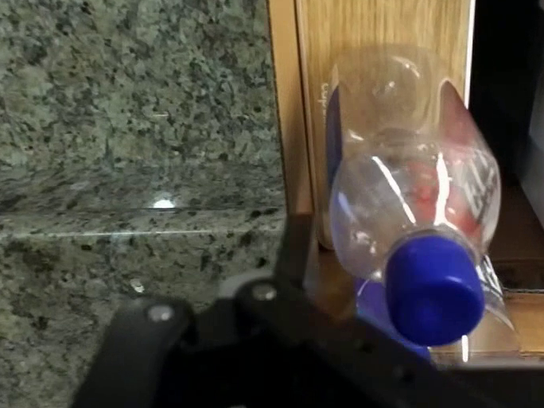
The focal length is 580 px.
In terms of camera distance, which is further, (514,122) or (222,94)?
(222,94)

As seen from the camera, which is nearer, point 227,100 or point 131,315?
point 131,315

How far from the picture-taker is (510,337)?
0.258 m

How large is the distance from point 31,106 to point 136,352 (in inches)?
19.36

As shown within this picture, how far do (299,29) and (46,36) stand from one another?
285 millimetres

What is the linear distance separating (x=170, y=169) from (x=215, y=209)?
0.345ft

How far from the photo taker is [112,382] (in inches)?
3.78

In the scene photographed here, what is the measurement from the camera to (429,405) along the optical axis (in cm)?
7.6

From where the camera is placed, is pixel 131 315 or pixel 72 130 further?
pixel 72 130

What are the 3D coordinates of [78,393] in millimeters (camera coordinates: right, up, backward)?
(-28, -28, -95)

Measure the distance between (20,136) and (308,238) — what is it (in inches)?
19.10

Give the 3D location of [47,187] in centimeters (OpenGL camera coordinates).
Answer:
(-19.2, 1.5, -54.9)

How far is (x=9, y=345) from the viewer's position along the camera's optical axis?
20.99 inches

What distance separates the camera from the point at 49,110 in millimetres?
545

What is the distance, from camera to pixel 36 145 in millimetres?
566

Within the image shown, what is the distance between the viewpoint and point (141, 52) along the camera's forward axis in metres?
0.508

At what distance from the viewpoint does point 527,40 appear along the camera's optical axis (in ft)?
1.213

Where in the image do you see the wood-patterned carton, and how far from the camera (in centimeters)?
(381, 5), 29.9 centimeters
